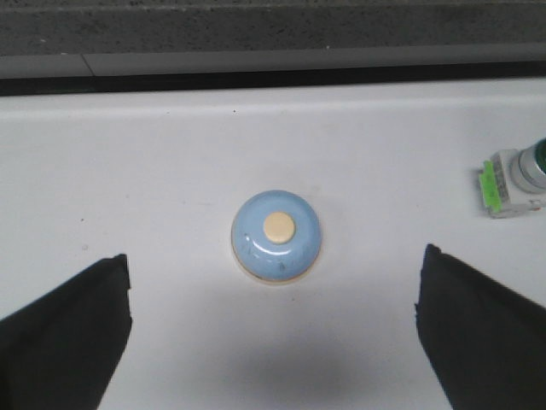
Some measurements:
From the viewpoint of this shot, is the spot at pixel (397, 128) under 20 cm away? no
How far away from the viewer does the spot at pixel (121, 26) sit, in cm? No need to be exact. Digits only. 25
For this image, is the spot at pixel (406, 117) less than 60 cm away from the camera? yes
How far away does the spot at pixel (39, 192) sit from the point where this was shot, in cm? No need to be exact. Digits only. 30
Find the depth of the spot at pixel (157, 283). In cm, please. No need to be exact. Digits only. 28
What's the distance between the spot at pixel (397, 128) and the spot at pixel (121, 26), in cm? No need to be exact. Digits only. 21
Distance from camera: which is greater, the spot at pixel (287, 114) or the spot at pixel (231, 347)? spot at pixel (287, 114)
